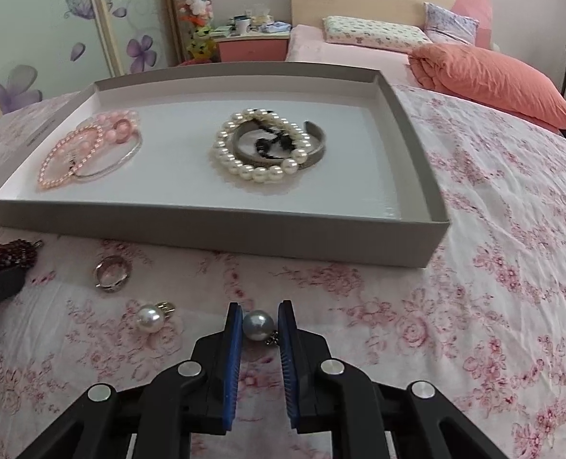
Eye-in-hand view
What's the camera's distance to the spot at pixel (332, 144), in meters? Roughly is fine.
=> 0.22
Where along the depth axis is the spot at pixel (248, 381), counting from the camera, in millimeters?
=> 110
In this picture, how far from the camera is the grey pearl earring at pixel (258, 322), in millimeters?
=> 119
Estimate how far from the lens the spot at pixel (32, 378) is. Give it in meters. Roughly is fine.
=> 0.10
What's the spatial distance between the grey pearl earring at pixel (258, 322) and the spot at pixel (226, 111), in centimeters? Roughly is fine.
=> 20
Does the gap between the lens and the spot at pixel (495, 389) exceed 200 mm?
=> no
